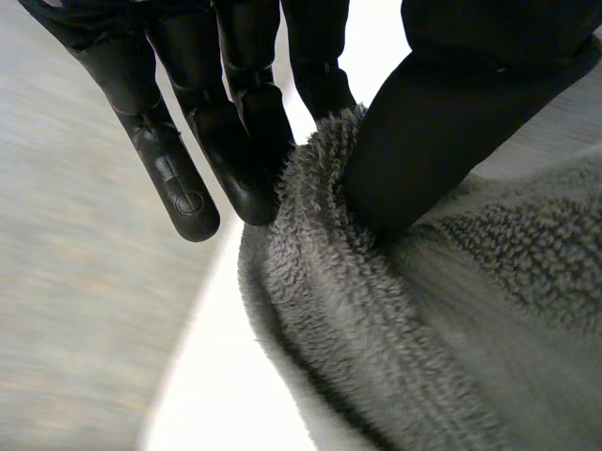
The camera sees pixel column 182, row 365 at a depth of 564 mm.
The range from the camera to pixel column 402, row 45 is 426 mm.
The depth at pixel column 76, row 63 is 476 mm.
